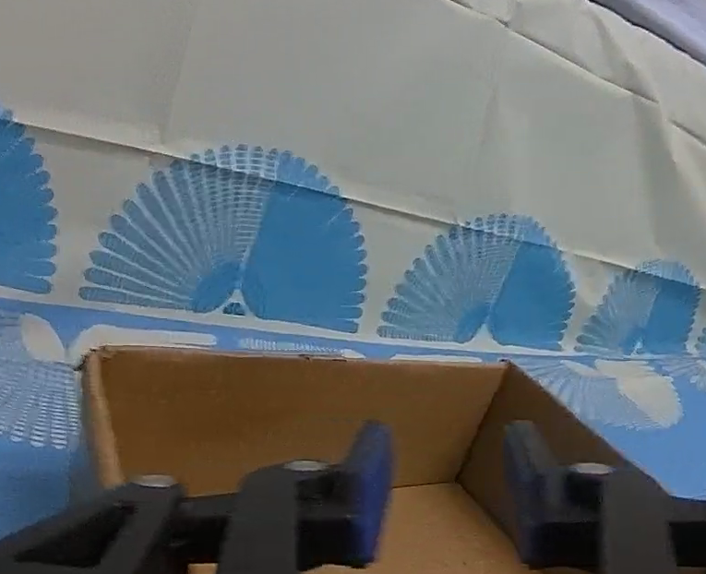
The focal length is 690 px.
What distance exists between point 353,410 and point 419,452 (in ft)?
0.23

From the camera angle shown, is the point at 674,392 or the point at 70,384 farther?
the point at 674,392

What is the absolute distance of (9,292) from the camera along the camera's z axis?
1.646 feet

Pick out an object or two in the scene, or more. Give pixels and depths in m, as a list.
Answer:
- cardboard box (286,408): 0.384 m

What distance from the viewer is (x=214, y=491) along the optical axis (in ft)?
1.27

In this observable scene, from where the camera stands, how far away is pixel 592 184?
0.78 m

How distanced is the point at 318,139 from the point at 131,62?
18.4 centimetres

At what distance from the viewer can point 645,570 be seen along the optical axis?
6.8 centimetres

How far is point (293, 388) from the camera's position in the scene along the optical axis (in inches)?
14.97

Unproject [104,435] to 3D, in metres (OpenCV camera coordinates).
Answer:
(-0.097, 0.056, 0.249)

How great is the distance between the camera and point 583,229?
0.80 metres

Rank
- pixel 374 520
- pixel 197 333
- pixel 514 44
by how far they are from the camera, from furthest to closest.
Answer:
1. pixel 514 44
2. pixel 197 333
3. pixel 374 520

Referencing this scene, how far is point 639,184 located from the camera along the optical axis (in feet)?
2.70

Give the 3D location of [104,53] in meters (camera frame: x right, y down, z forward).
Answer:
(-0.200, -0.180, 0.495)

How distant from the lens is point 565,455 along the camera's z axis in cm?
40.1

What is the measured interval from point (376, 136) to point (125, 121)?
23.6 centimetres

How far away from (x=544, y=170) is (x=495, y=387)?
14.62 inches

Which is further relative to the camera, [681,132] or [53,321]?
[681,132]
